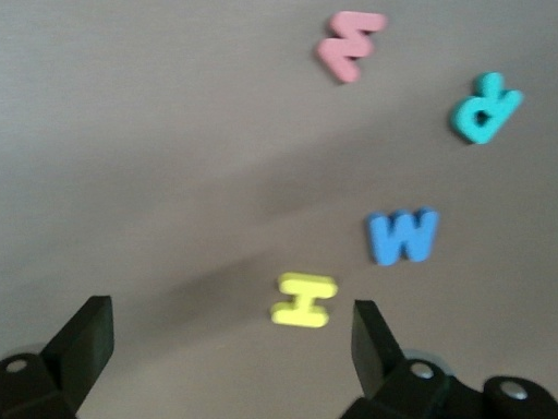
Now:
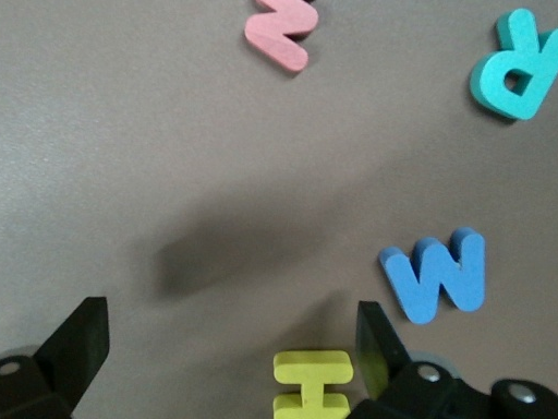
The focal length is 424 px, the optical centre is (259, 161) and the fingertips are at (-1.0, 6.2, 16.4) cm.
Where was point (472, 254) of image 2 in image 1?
[429, 224]
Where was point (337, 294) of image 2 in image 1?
[332, 237]
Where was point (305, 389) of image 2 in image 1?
[299, 300]
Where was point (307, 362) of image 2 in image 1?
[304, 281]
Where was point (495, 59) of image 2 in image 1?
[471, 101]
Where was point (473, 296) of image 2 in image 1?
[423, 251]
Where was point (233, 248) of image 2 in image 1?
[268, 194]
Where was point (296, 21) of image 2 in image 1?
[357, 49]
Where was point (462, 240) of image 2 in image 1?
[424, 214]
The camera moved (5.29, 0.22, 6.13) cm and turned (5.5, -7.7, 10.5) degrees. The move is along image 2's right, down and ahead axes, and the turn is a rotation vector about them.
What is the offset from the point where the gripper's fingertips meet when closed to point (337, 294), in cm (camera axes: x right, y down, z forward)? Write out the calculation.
Match in image 1: (332, 237)
Lens distortion: small
Without the rotation = (332, 237) rotated by (-5.5, 7.7, -10.5) degrees = (412, 262)
Disparity in x = 412 − 337 = 75 px
Pixels from centre = 412 − 259 = 153 px
Depth = (focal length × move right − pixels from centre × move ahead) / disparity = (424 × 5.29 − 153 × 6.13) / 75 = (2242.96 − 937.89) / 75 = 1305.07 / 75 = 17.4 cm
Right of the camera = (x − centre x) × depth / focal length = (337 − 259) × 17.4 / 424 = 3.2 cm
Down from the camera = (y − centre y) × depth / focal length = (294 − 161) × 17.4 / 424 = 5.5 cm
Offset = (right, down, depth) − fingertips = (3.2, 5.5, 17.4) − (-1.0, 6.2, 16.4) = (4.2, -0.7, 1.0) cm
If I closed now, would that point be between the fingertips? maybe
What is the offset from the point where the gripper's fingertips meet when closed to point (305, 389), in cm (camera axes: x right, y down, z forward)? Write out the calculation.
Match in image 1: (299, 300)
Lens distortion: small
Without the rotation = (299, 300) rotated by (-5.5, 7.7, -10.5) degrees = (390, 335)
Disparity in x = 390 − 305 = 85 px
Pixels from centre = 390 − 259 = 131 px
Depth = (focal length × move right − pixels from centre × move ahead) / disparity = (424 × 5.29 − 131 × 6.13) / 85 = (2242.96 − 803.03) / 85 = 1439.93 / 85 = 16.9 cm
Right of the camera = (x − centre x) × depth / focal length = (305 − 259) × 16.9 / 424 = 1.8 cm
Down from the camera = (y − centre y) × depth / focal length = (389 − 161) × 16.9 / 424 = 9.1 cm
Offset = (right, down, depth) − fingertips = (1.8, 9.1, 16.9) − (-1.0, 6.2, 16.4) = (2.8, 2.9, 0.5) cm
If I closed now, would that point be between the fingertips? no
